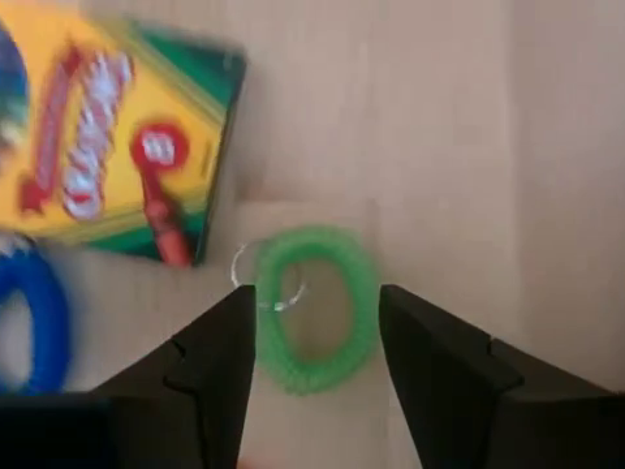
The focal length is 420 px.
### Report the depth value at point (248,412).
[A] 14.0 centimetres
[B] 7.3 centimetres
A

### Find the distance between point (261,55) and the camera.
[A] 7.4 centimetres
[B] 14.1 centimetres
B

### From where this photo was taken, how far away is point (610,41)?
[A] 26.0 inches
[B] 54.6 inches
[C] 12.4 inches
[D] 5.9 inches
D

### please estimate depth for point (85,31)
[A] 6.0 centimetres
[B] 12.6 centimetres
B

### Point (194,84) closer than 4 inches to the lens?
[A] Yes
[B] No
B

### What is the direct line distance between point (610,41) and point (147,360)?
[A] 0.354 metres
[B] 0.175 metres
B

